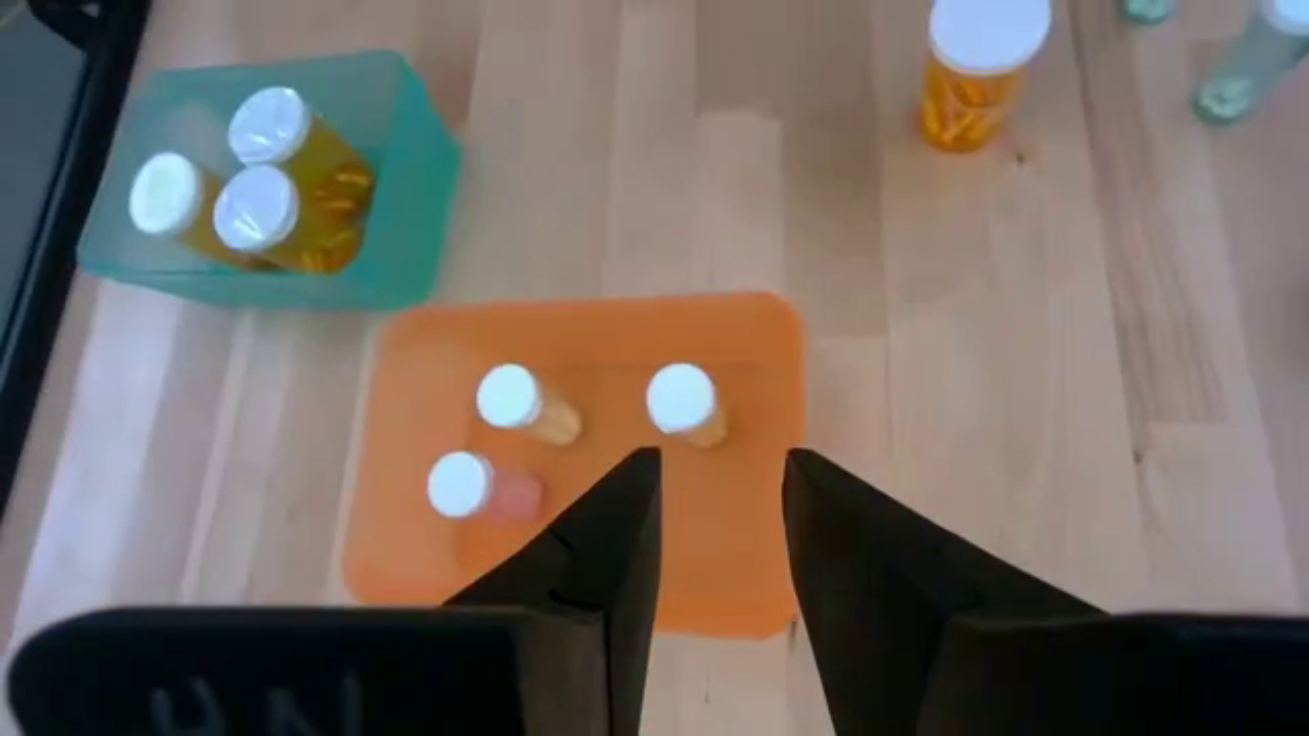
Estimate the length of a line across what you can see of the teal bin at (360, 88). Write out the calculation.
Physical span ≈ 19.4 cm
Edge pixels: (105, 173), (454, 183)
Span in the image = √((454 - 105)² + (183 - 173)²) = 349 px
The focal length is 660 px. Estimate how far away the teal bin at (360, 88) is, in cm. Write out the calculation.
Distance from the camera = focal length × physical span / span in the image = 660 × 19.4 / 349 = 36.7 cm
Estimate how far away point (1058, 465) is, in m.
0.28
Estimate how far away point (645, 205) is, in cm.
36.1
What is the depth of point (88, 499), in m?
0.40
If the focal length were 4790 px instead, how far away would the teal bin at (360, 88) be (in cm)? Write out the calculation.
Distance from the camera = focal length × physical span / span in the image = 4790 × 19.4 / 349 = 266.3 cm
